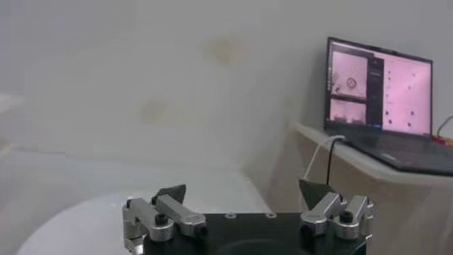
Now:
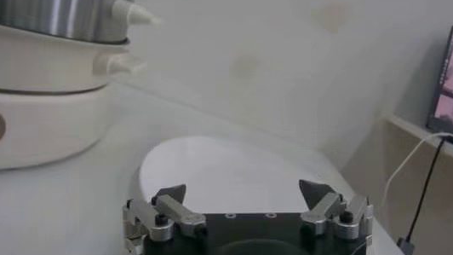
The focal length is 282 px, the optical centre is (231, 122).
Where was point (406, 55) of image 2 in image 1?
[298, 69]
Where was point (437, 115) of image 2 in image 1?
[332, 118]
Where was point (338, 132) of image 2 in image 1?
[256, 150]
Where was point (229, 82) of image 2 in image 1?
[139, 126]
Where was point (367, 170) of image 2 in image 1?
[291, 178]
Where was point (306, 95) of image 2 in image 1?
[217, 123]
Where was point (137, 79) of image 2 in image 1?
[41, 144]
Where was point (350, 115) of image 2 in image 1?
[262, 132]
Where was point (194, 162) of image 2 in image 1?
[91, 227]
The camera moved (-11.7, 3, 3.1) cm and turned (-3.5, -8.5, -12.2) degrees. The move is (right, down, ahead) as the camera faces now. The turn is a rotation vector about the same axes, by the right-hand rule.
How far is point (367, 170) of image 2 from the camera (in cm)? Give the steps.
Match in image 1: (291, 178)
Lens distortion: small
Corrected for the turn = (291, 178) rotated by (3.5, 8.5, 12.2) degrees = (323, 178)
Shift in x = 323 - 367 = -44 px
Pixels from centre = 323 - 231 = 92 px
Depth = (focal length × move right - pixels from centre × move ahead) / shift = (282 × (-11.7) - 92 × 3.1) / (-44) = (-3299.4 - 285.2) / (-44) = -3584.6 / (-44) = 81.5 cm
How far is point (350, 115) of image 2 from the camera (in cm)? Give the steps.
Match in image 1: (262, 132)
Lens distortion: small
Corrected for the turn = (262, 132) rotated by (3.5, 8.5, 12.2) degrees = (304, 126)
Shift in x = 304 - 350 = -46 px
Pixels from centre = 304 - 231 = 73 px
Depth = (focal length × move right - pixels from centre × move ahead) / shift = (282 × (-11.7) - 73 × 3.1) / (-46) = (-3299.4 - 226.3) / (-46) = -3525.7 / (-46) = 76.6 cm
